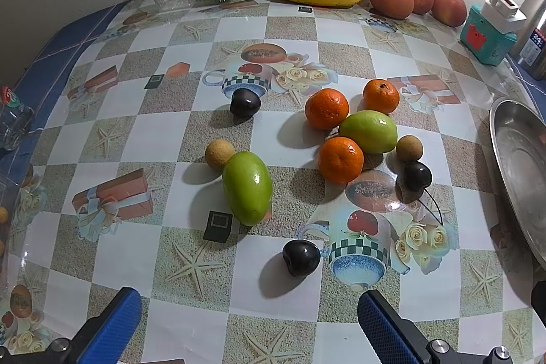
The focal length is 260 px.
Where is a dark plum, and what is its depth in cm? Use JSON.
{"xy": [301, 257], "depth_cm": 17.3}
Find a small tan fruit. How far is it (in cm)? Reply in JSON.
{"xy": [219, 153], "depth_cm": 20.5}
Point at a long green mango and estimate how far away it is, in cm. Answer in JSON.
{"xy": [247, 187], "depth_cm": 18.0}
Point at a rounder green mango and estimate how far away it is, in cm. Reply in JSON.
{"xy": [368, 129], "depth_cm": 18.5}
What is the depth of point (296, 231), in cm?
19.9
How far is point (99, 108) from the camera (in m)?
0.275
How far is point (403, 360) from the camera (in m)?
0.063
